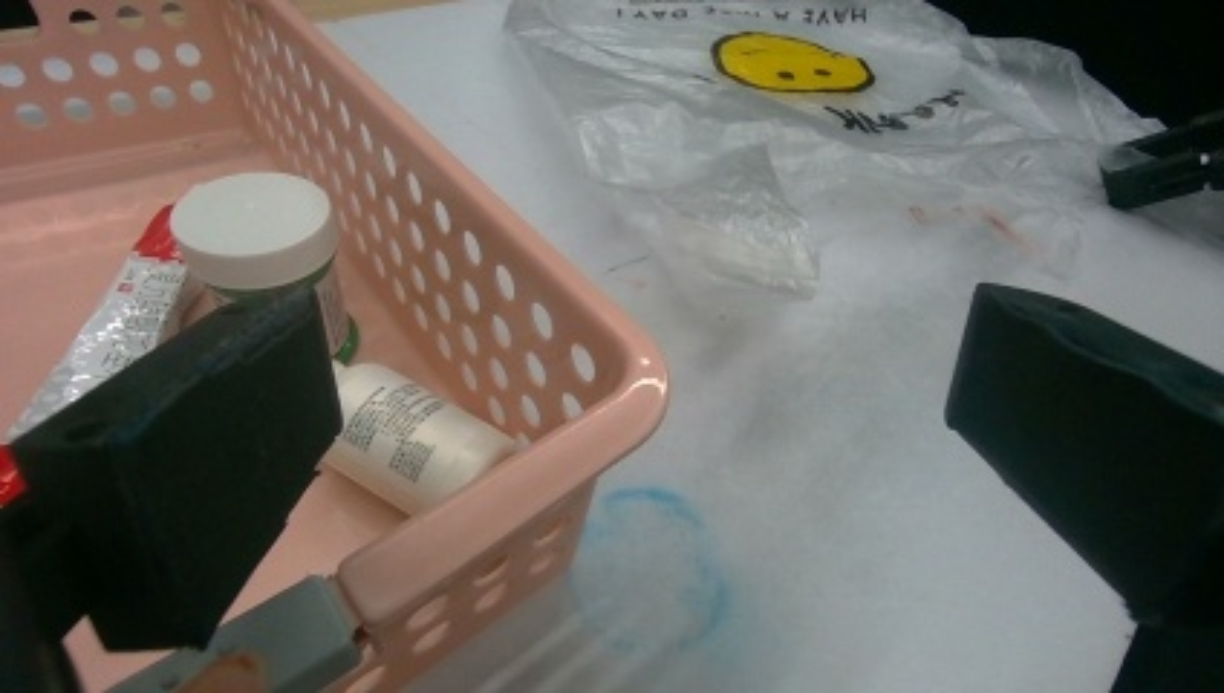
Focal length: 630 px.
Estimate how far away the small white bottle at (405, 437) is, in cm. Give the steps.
True span ≈ 2.9 cm
Edge pixels: (374, 493), (431, 393)
Apparent span = √((431 − 374)² + (493 − 393)²) = 115 px
Depth = focal length × true span ÷ apparent span = 630 × 2.9 ÷ 115 = 15.9 cm
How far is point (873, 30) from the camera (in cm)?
48.6
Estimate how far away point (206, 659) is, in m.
0.074
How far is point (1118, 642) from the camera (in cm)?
17.8
